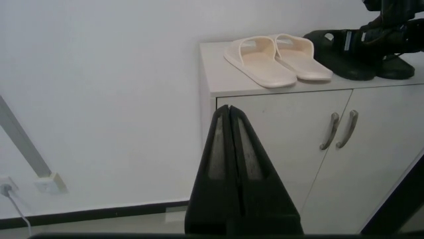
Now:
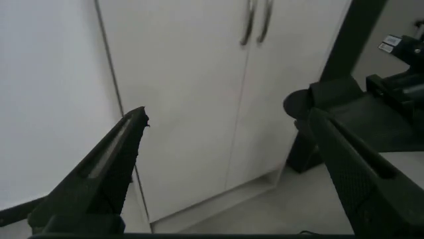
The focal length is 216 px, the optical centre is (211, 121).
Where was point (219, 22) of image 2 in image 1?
[305, 135]
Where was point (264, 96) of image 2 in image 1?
[335, 181]
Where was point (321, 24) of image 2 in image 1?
[410, 133]
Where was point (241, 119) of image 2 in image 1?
[308, 194]
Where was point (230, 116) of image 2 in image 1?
[298, 191]
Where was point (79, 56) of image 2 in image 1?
[192, 113]
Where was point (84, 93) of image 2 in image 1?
[188, 137]
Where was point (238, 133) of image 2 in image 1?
[303, 202]
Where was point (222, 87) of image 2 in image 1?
[297, 173]
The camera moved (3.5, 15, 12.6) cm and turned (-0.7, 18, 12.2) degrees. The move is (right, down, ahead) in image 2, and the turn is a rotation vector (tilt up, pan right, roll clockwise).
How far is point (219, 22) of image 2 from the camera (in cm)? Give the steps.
In image 1: (305, 135)
Lens distortion: small
Without the rotation = (305, 135) rotated by (0.7, -18, -12.2) degrees = (233, 120)
Disparity in y = 120 - 22 = 98 px
Pixels from centre = 120 - 121 = -1 px
Depth = (focal length * move down - pixels from centre * move ahead) / disparity = (216 * 15 - (-1) * 12.6) / 98 = (3240 - (-12.6)) / 98 = 3252.6 / 98 = 33.2 cm
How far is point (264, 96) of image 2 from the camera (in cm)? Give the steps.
In image 1: (335, 181)
Lens distortion: small
Without the rotation = (335, 181) rotated by (0.7, -18, -12.2) degrees = (265, 154)
Disparity in y = 154 - 96 = 58 px
Pixels from centre = 154 - 121 = 33 px
Depth = (focal length * move down - pixels from centre * move ahead) / disparity = (216 * 15 - 33 * 12.6) / 58 = (3240 - 415.8) / 58 = 2824.2 / 58 = 48.7 cm
